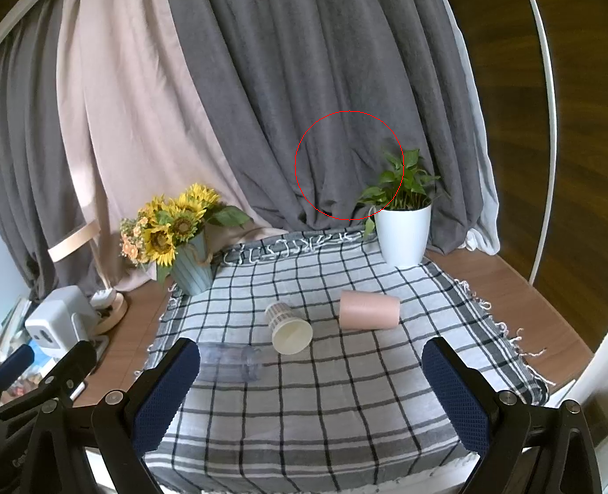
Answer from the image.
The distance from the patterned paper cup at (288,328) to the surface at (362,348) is 0.13 m.
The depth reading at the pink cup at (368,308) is 0.45 m.
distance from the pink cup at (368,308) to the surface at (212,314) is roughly 0.37 m
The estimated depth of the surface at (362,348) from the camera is 0.44 m.
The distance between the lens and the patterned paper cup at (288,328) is 0.44 m.
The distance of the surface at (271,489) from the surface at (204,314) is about 0.43 m.
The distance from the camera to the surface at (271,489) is 0.28 m.
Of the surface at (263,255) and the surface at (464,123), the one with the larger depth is the surface at (263,255).
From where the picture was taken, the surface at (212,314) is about 0.60 m away.
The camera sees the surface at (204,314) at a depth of 0.61 m.
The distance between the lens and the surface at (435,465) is 0.26 m.
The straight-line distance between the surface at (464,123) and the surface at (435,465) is 0.68 m.
